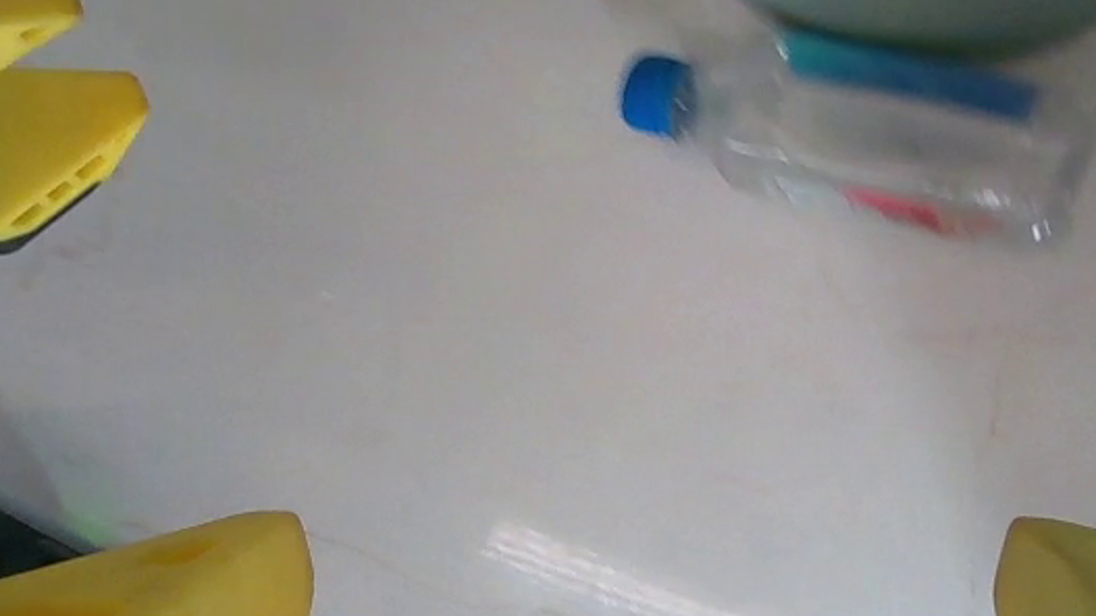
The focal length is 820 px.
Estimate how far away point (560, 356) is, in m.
0.350
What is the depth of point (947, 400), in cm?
29.8
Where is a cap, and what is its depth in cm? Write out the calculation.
Position in the image: (654, 98)
Edge pixels: (648, 131), (661, 57)
Apparent span = √((661 − 648)² + (131 − 57)²) = 75 px
Real span ≈ 2.8 cm
Depth = focal length × real span ÷ apparent span = 820 × 2.8 ÷ 75 = 30.6 cm
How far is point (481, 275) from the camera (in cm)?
36.6
